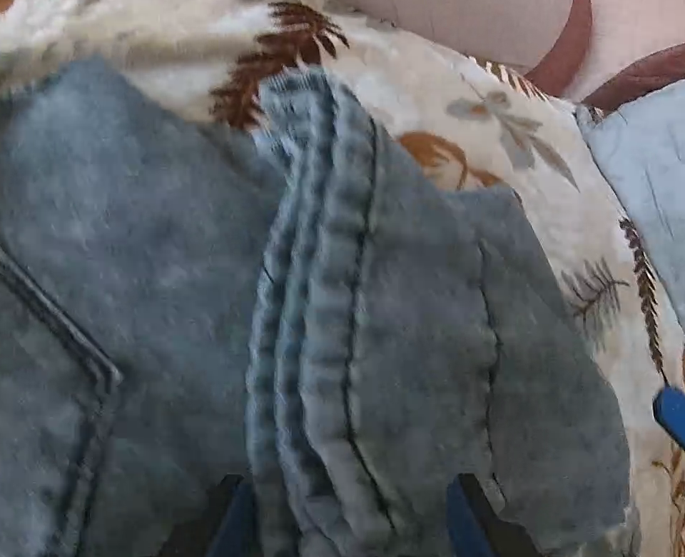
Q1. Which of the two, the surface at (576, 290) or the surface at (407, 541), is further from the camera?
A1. the surface at (576, 290)

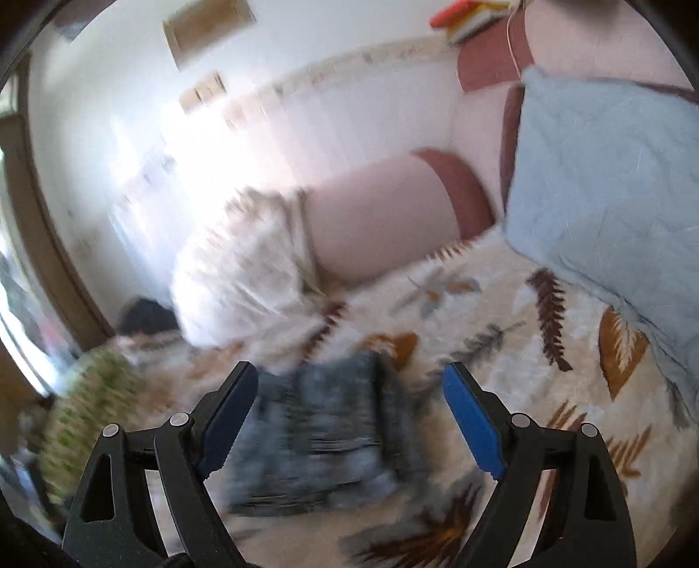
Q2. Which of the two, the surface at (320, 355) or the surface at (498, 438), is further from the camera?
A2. the surface at (320, 355)

